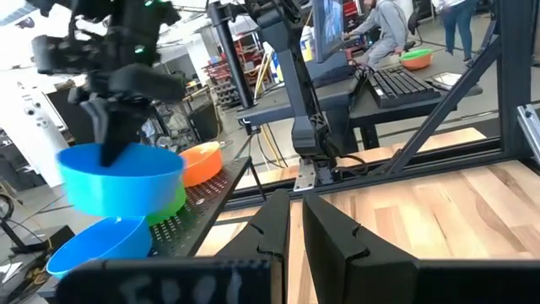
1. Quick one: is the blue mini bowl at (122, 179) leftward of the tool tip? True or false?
true
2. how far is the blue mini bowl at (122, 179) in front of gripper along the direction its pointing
about 13.2 centimeters
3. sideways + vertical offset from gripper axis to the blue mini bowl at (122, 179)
left 14.9 centimeters / down 5.2 centimeters
